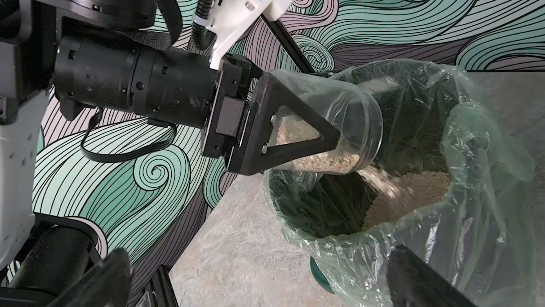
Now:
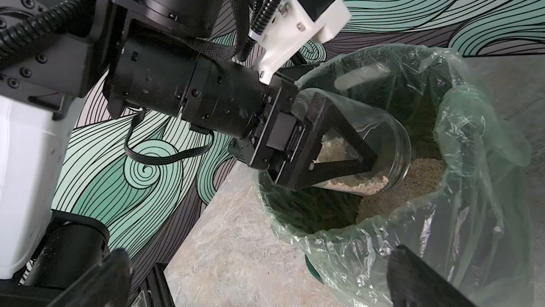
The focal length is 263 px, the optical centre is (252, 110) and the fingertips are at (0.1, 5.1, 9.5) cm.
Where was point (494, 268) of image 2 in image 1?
[496, 277]
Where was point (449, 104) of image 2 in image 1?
[455, 119]
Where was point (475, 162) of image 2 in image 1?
[479, 175]
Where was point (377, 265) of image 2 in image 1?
[384, 269]
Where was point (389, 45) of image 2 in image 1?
[399, 60]
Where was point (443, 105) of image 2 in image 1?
[449, 120]
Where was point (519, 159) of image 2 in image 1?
[522, 174]
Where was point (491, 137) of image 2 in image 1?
[495, 152]
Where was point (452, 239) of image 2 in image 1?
[456, 247]
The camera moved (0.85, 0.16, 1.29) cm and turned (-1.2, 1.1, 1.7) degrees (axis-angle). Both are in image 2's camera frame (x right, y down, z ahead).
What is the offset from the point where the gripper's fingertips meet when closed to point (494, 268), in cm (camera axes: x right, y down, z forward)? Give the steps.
In image 1: (496, 277)
Lens distortion: small
With the camera's turn undone = (496, 277) rotated by (1.2, -1.1, -1.7) degrees = (488, 260)
Disparity in y = 260 − 268 = -8 px, too small to triangulate
Depth ≈ 16.0 cm
Right of the camera ≈ 14.7 cm
Down from the camera ≈ 9.0 cm
Offset = (right, down, depth) − fingertips = (14.7, 9.0, 16.0) − (0.1, 5.1, 9.5) = (14.6, 3.9, 6.5) cm
Between the fingers? no
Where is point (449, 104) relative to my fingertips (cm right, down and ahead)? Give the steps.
In image 1: (455, 119)
Lens distortion: small
With the camera's turn undone = (455, 119) rotated by (1.2, -1.1, -1.7) degrees = (447, 108)
Disparity in y = 108 − 104 = 4 px, too small to triangulate
Depth ≈ 18.6 cm
Right of the camera = (x − centre x) × depth ÷ focal length = (449 − 252) × 18.6 ÷ 263 = 13.9 cm
Down from the camera = (y − centre y) × depth ÷ focal length = (104 − 110) × 18.6 ÷ 263 = -0.4 cm
Offset = (right, down, depth) − fingertips = (13.9, -0.4, 18.6) − (0.1, 5.1, 9.5) = (13.8, -5.5, 9.1) cm
Between the fingers? no
